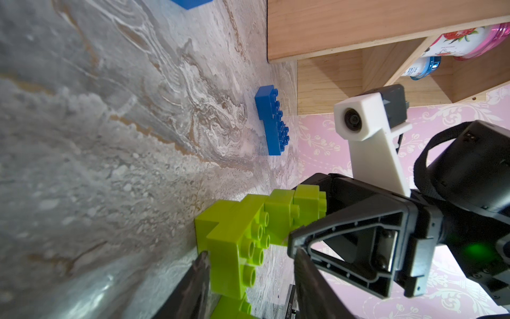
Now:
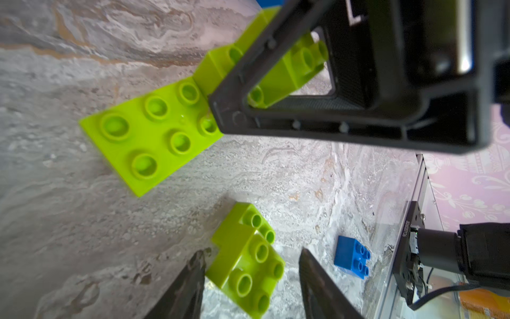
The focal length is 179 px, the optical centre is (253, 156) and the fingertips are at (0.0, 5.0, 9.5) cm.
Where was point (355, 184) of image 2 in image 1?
[275, 270]
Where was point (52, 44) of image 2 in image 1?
[184, 142]
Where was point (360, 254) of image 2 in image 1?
out of view
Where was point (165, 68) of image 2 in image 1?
[224, 168]
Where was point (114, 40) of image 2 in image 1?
[209, 144]
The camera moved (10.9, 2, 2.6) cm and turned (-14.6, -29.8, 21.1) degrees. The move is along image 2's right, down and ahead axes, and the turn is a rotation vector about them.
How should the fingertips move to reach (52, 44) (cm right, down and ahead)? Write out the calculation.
Same point in image 1: (184, 142)
Lens distortion: small
Corrected for the turn = (184, 142) rotated by (14.6, 29.8, -21.1) degrees = (269, 105)
Disparity in x = 269 − 52 = 217 px
Pixels from centre = 269 − 253 = 16 px
Depth = (focal length × move right − pixels from centre × move ahead) / disparity = (179 × 10.9 − 16 × 2.6) / 217 = (1951.1 − 41.6) / 217 = 1909.5 / 217 = 8.8 cm
Right of the camera ≈ -9.9 cm
Down from the camera ≈ -5.2 cm
Offset = (right, down, depth) − fingertips = (-9.9, -5.2, 8.8) − (0.0, 5.0, 9.5) = (-9.9, -10.2, -0.7) cm
Is that point where the fingertips would close? no
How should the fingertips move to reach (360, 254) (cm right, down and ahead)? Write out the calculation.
Same point in image 1: out of view, so can't triangulate
Estimated depth ≈ 20.2 cm
Right of the camera ≈ 12.1 cm
Down from the camera ≈ 10.4 cm
Offset = (right, down, depth) − fingertips = (12.1, 10.4, 20.2) − (0.0, 5.0, 9.5) = (12.1, 5.4, 10.7) cm
Is that point where the fingertips would close? no
